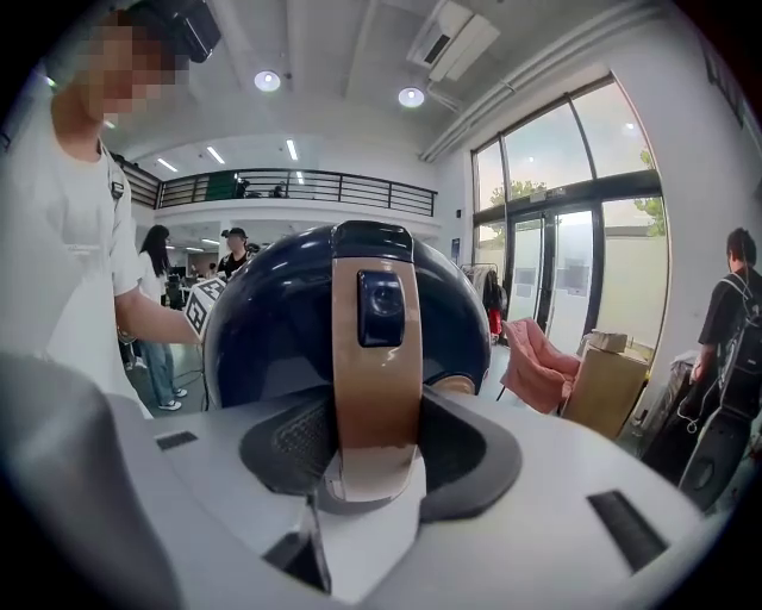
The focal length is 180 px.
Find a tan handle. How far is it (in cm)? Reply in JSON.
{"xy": [375, 359], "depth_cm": 7.7}
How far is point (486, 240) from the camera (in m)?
3.607
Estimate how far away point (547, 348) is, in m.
1.418
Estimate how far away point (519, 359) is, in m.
1.273
